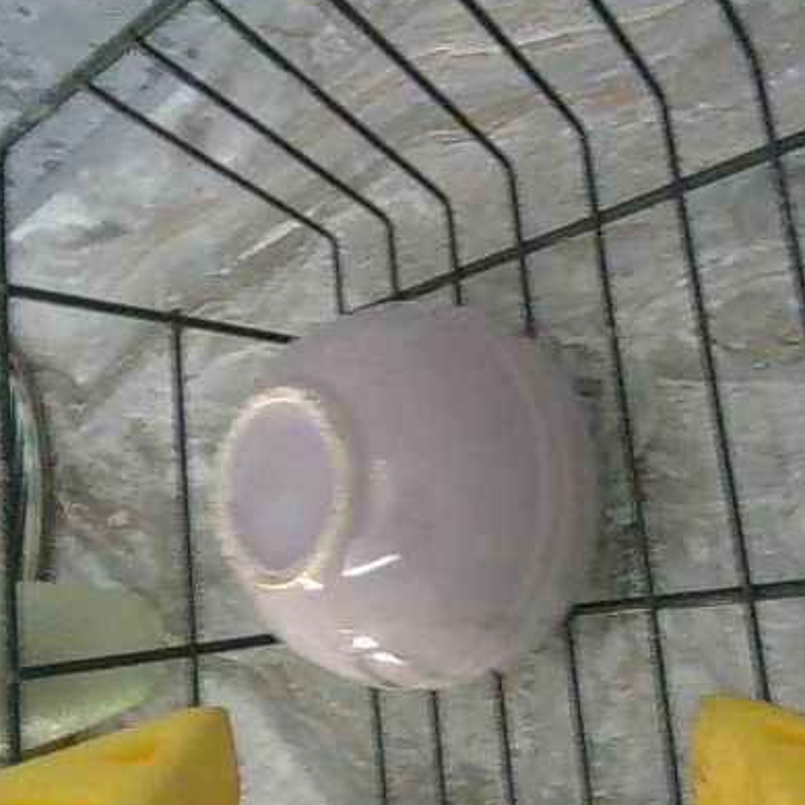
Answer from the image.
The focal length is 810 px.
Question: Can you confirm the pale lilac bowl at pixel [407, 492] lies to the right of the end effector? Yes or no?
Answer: No.

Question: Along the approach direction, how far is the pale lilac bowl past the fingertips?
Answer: 0.098 m.

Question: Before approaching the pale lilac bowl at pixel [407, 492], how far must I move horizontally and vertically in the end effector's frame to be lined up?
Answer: 0.012 m to the left; 0.022 m down.

